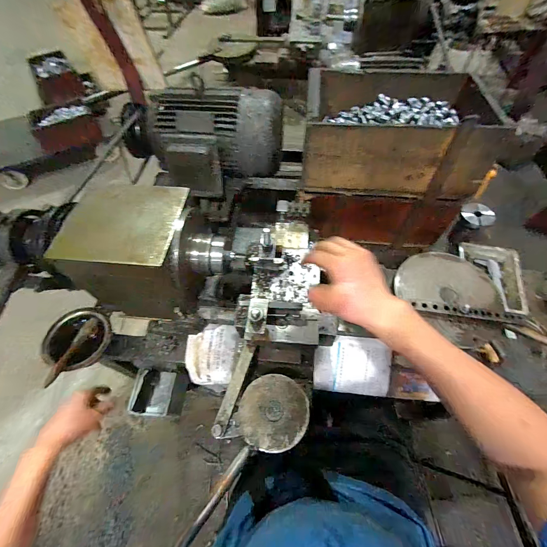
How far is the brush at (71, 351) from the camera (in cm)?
58.5
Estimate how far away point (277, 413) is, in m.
0.398
